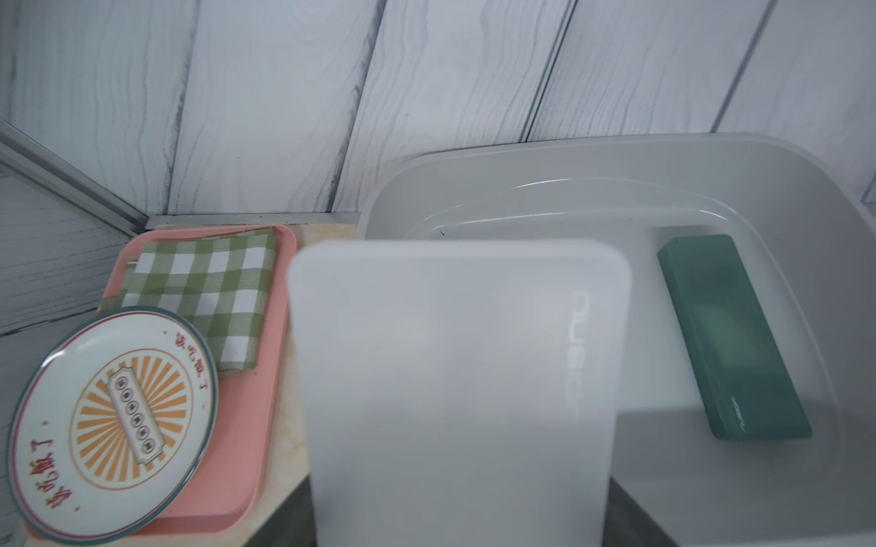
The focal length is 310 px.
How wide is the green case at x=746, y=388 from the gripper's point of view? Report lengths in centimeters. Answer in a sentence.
Side to side, the width of the green case at x=746, y=388 is about 7.8 cm.
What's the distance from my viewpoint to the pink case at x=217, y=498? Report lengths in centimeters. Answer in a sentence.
The camera is separated from the pink case at x=217, y=498 by 28.5 cm.
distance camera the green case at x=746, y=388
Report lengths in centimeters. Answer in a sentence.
The green case at x=746, y=388 has a depth from the camera of 27.2 cm.
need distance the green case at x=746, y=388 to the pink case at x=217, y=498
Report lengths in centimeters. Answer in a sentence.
The distance separating the green case at x=746, y=388 and the pink case at x=217, y=498 is roughly 49.3 cm.
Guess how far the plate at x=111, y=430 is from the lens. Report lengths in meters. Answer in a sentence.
The range from the camera to the plate at x=111, y=430 is 0.299 m.
